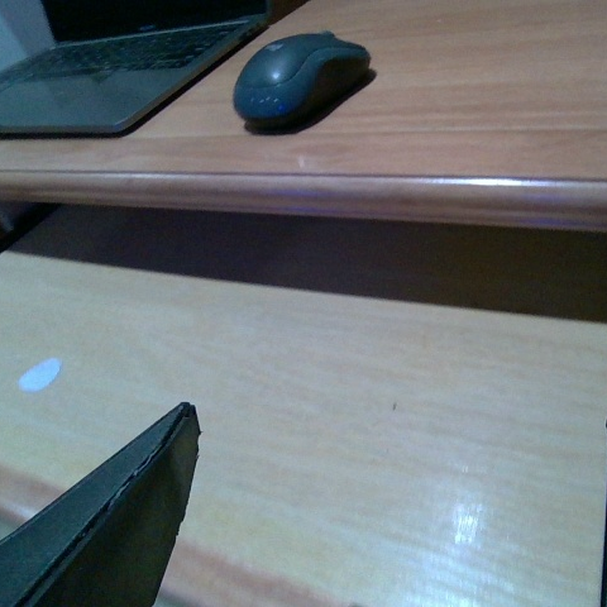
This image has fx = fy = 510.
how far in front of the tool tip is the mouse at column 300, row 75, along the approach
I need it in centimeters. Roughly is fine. Around 24 cm to go.
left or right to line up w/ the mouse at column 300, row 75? Going by the photo, left.
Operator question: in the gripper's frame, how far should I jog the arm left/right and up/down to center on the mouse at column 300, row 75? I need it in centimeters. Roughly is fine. The gripper should go 4 cm left and 4 cm up.
